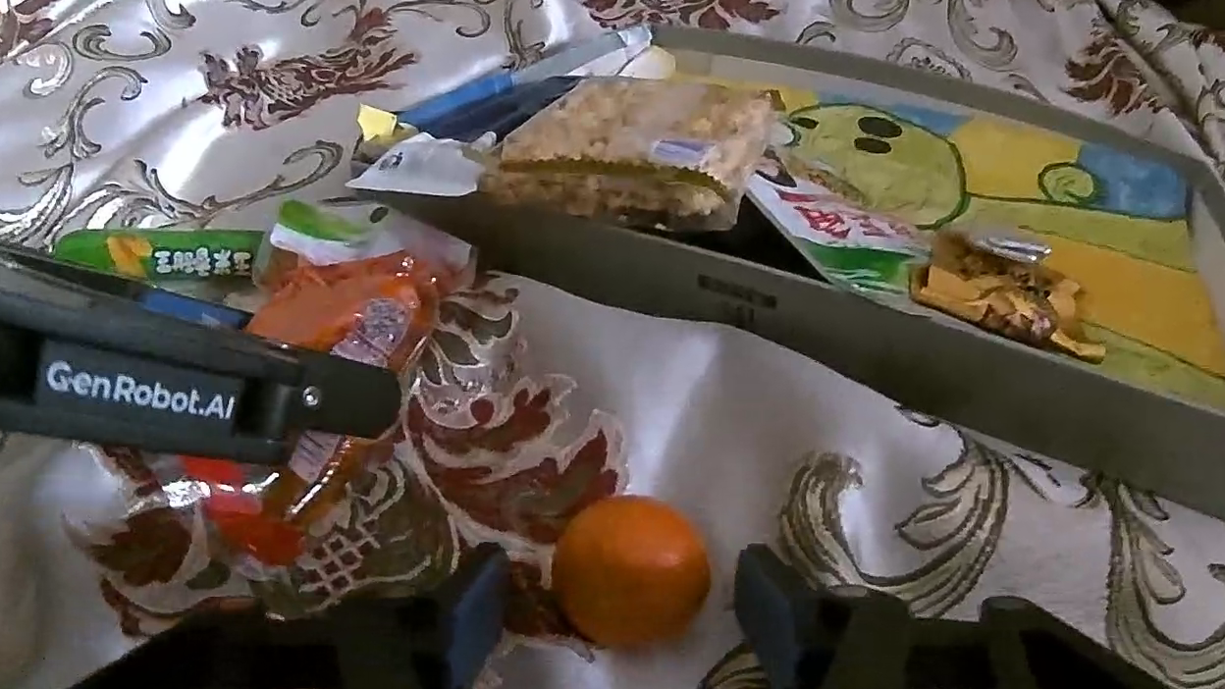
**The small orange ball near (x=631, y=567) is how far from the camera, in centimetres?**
14.9

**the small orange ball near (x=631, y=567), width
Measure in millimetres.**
34

